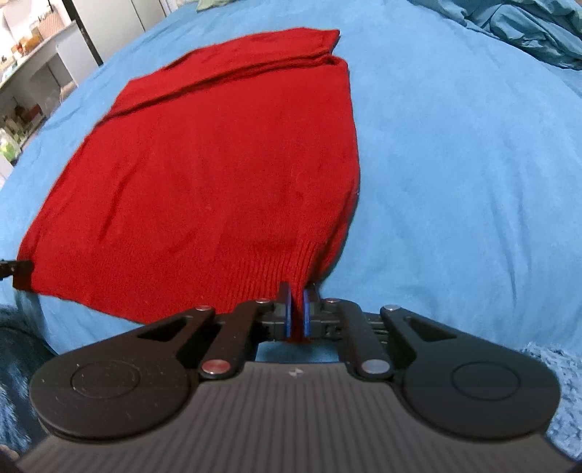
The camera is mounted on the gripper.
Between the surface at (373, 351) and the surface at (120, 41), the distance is 65.8 inches.
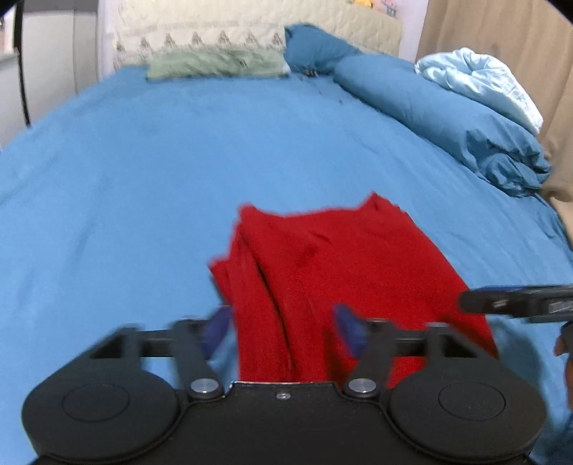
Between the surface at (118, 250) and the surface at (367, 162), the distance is 17.3 inches.
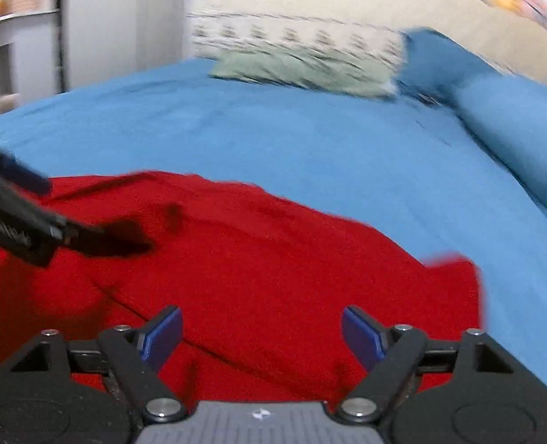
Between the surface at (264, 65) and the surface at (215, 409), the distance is 46.4 inches.
